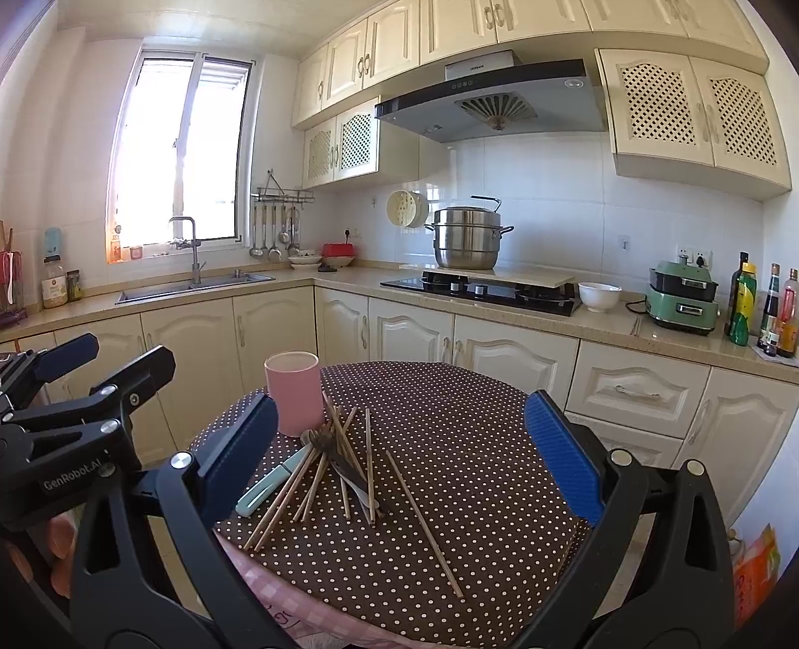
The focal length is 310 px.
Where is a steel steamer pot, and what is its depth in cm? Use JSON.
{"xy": [467, 237], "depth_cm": 115.5}
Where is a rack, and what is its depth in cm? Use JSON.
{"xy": [273, 194], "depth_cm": 177.0}
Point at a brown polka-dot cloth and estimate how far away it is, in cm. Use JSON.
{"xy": [503, 525], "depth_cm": 25.6}
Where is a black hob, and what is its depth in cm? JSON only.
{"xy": [562, 300], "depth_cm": 97.5}
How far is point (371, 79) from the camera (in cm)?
123.2
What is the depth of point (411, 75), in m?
1.126
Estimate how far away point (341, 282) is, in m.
1.363
